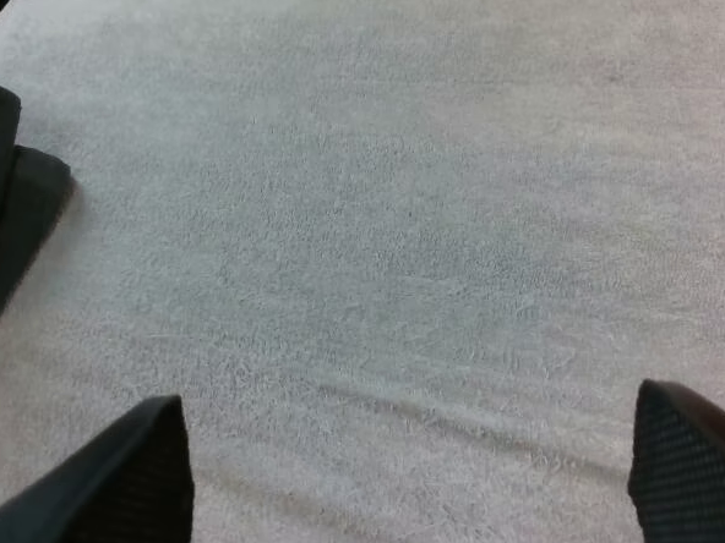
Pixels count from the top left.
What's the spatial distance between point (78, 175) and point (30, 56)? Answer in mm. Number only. 182
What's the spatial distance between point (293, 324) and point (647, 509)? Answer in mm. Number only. 373
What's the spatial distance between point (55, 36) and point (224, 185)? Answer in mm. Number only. 294
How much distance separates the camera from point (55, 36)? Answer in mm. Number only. 714
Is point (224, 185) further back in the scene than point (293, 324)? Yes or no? Yes
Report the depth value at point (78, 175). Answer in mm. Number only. 605
